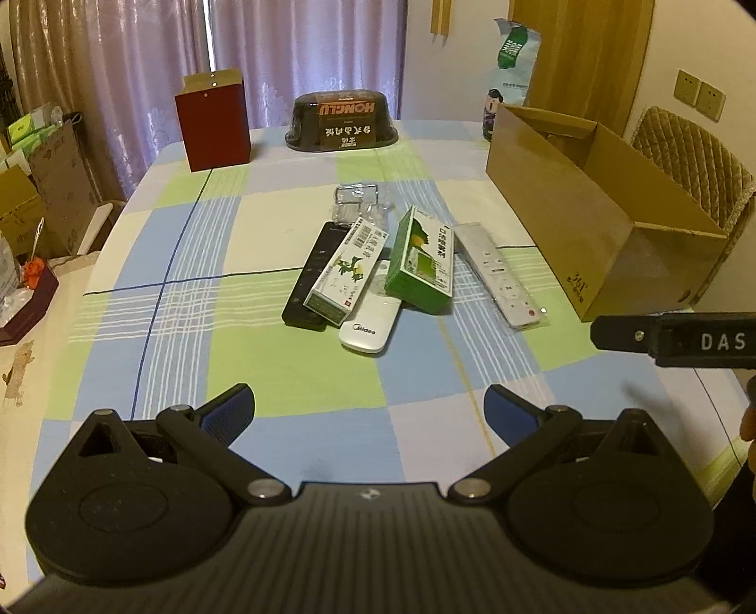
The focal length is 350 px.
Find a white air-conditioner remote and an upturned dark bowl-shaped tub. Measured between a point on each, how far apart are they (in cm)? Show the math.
White air-conditioner remote: at (371, 324), depth: about 30.4 cm
Upturned dark bowl-shaped tub: at (341, 121), depth: about 54.5 cm
Gap in the image plane: about 33.1 cm
Depth gap = 54.5 - 30.4 = 24.1 cm
Straight-line distance = sqrt(gap in the image plane^2 + depth gap^2) = sqrt(33.1^2 + 24.1^2) = 40.9 cm
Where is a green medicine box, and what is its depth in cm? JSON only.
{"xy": [421, 262], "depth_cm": 32.0}
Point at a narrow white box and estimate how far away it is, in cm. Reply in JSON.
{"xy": [347, 274], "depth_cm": 31.8}
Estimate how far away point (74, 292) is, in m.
0.677
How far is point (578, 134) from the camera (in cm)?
48.1
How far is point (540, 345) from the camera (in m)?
0.307
